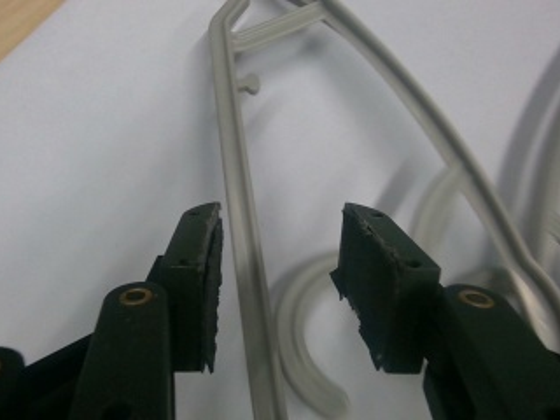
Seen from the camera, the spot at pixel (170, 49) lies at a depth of 20.1 centimeters.
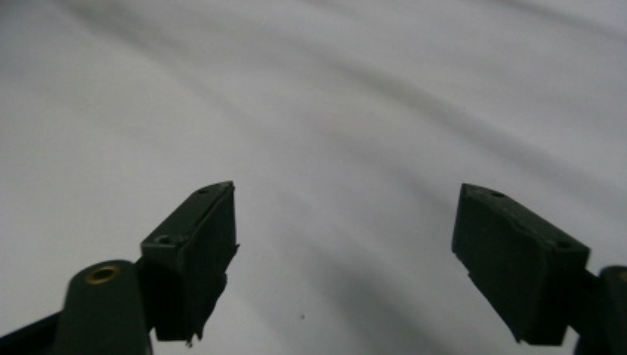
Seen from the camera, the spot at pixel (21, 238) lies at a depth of 16.2 centimeters.
